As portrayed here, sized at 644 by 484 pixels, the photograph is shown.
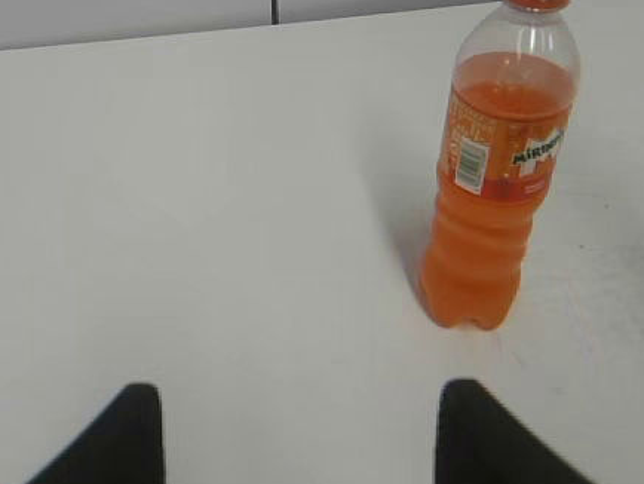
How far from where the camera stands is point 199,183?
557 mm

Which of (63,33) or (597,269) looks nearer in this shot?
(597,269)

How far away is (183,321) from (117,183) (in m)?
0.155

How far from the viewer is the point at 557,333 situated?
455mm

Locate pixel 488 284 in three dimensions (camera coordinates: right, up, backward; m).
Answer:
(0.098, -0.025, -0.438)

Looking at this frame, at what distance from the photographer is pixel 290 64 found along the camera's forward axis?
0.683 m

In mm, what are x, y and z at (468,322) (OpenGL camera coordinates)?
(90, -50, -459)

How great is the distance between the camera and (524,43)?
13.82 inches

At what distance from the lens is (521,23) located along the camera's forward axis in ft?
1.138

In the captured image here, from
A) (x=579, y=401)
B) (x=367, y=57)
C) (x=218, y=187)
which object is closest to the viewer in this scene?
(x=579, y=401)

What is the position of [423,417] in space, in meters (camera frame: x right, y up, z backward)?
(0.056, -0.097, -0.410)

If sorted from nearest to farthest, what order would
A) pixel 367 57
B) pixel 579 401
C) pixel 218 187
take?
pixel 579 401 < pixel 218 187 < pixel 367 57

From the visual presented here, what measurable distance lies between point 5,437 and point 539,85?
0.335 metres

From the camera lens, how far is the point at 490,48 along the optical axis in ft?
1.179

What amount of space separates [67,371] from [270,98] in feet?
1.021

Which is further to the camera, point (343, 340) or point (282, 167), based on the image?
point (282, 167)

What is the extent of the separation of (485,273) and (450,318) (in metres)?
0.040

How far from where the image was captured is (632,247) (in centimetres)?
51.0

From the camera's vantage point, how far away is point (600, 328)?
457 millimetres

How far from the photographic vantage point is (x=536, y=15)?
0.341m

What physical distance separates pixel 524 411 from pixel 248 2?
502 millimetres

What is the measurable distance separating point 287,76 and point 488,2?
0.893 ft

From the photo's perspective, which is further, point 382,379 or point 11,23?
point 11,23
